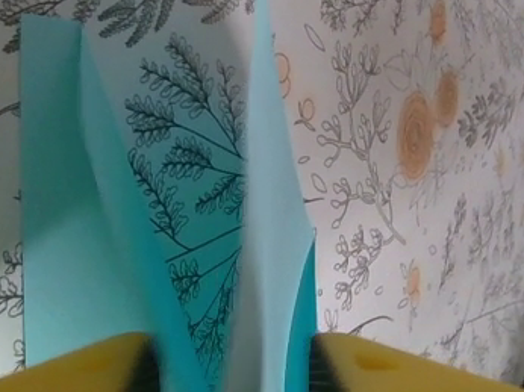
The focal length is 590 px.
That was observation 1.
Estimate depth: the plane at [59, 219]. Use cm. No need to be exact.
Roughly 12 centimeters from the viewpoint.
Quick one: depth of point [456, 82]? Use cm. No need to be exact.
Close to 30 centimeters.
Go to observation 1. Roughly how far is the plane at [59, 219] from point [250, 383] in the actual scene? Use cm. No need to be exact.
Just about 8 centimeters.
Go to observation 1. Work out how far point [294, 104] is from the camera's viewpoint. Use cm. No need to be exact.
Depth: 18 centimeters.
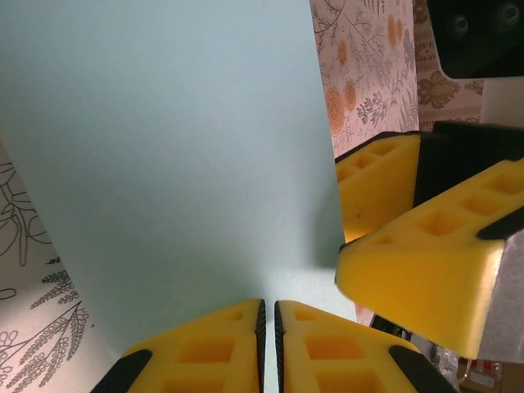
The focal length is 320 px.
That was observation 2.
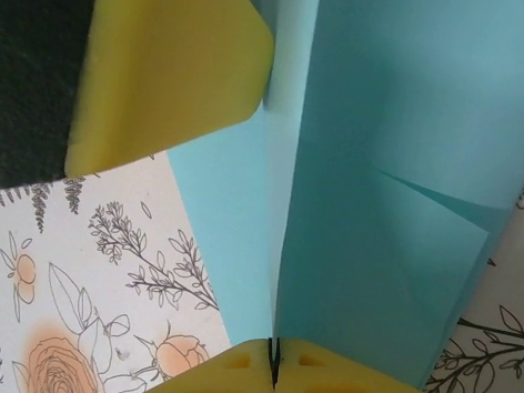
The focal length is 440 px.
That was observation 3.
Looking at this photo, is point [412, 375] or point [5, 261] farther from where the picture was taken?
It's point [5, 261].
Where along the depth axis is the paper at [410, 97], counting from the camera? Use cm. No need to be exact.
Approximately 9 centimeters.
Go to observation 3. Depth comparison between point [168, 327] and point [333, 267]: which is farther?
Point [168, 327] is the more distant one.
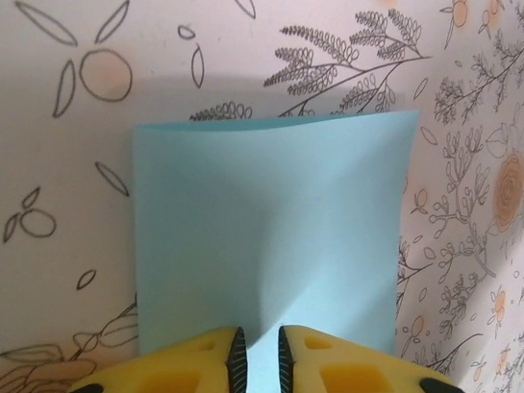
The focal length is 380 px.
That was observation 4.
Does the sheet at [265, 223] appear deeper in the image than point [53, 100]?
yep
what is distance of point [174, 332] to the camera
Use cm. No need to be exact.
Its depth is about 8 centimeters.
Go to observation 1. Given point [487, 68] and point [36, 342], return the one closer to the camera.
It's point [36, 342].
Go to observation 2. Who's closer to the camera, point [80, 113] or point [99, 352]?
It's point [80, 113].
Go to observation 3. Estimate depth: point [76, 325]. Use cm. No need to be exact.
Approximately 14 centimeters.
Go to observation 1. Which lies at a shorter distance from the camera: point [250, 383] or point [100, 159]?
Looks like point [100, 159].
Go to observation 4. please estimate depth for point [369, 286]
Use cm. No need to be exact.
The depth is 13 centimeters.
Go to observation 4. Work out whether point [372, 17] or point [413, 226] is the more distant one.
Looks like point [413, 226].
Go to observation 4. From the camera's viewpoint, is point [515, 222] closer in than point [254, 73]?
nope
